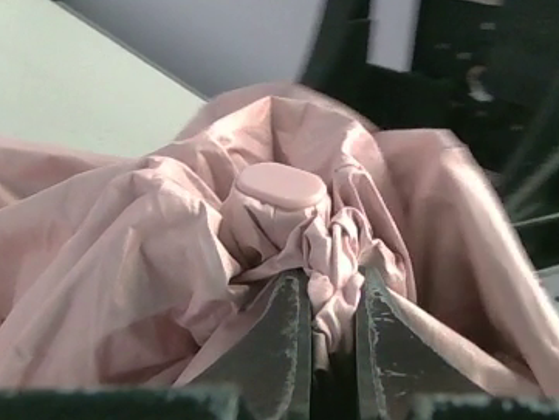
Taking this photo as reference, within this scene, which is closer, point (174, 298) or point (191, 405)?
point (191, 405)

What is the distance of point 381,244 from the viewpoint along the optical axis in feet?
0.440

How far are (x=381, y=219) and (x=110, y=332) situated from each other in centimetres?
6.5

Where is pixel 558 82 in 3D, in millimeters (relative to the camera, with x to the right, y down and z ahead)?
(93, -43, 192)

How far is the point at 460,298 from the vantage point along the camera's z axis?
0.152m

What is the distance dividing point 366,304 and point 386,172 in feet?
0.185

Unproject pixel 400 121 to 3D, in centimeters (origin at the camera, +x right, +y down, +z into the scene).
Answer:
(5.5, -4.1, 27.2)

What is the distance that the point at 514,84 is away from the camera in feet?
0.744

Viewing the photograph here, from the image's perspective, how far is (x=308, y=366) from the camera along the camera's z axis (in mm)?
88

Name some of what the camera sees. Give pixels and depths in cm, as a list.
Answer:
- round cap (281,192): 13.0 cm
- umbrella (126,251): 13.1 cm

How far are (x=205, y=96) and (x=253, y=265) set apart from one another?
0.815 meters

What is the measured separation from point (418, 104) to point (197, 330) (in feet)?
0.566

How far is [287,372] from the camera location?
0.273 feet

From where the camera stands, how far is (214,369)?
0.284 ft

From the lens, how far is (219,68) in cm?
92.6

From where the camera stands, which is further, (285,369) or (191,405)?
(285,369)

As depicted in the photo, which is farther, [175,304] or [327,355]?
[175,304]

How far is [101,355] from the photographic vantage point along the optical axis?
0.434 feet
